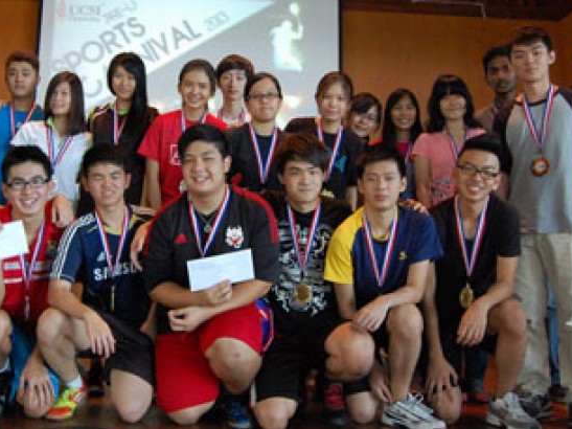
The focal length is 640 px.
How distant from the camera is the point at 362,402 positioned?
103 inches

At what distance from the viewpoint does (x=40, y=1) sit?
255 inches

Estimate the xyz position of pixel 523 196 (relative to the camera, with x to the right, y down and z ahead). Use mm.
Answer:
(1065, -83, 3010)

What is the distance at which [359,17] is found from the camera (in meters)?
7.15

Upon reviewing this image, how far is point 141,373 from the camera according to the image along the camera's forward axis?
8.35 feet

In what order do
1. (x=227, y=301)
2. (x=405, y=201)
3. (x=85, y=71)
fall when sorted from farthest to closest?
(x=85, y=71) > (x=405, y=201) > (x=227, y=301)

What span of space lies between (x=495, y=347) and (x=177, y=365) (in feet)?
4.51

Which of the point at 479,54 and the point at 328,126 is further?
the point at 479,54

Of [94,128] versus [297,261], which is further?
[94,128]

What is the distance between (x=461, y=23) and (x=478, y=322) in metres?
5.55

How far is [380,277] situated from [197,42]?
15.0 ft

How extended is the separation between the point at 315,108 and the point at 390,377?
4334 mm

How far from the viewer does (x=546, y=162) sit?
2960 mm

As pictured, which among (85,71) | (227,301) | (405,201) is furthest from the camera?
(85,71)

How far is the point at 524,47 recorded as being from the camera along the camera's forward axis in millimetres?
3031

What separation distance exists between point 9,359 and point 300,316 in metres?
1.28

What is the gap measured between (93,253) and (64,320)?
0.31 metres

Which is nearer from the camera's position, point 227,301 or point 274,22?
point 227,301

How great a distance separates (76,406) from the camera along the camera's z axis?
264 centimetres

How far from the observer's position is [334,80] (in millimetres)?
3366

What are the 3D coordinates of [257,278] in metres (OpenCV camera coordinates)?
(-0.11, 0.25, 2.53)

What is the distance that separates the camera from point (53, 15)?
6.34 meters

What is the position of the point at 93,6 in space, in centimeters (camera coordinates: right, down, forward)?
(-194, -210, 635)
